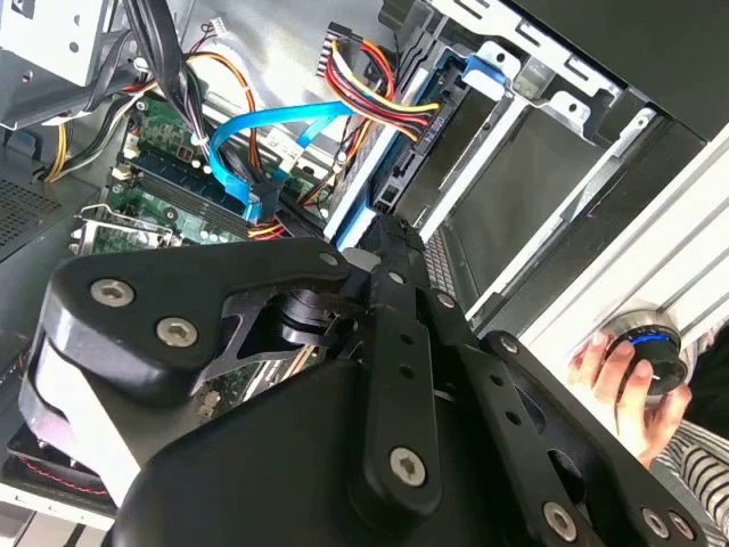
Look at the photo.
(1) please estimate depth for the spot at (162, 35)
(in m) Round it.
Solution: The spot at (162, 35) sits about 0.20 metres away.
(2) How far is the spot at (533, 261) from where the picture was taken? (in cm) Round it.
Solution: That's 20 centimetres.
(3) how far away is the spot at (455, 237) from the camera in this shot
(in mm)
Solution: 341 millimetres from the camera.
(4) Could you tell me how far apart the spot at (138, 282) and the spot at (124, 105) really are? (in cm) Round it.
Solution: Best guess: 29 centimetres.
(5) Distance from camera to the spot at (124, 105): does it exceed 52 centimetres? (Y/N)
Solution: N.
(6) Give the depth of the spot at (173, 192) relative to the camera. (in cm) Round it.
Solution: Roughly 34 centimetres from the viewpoint.
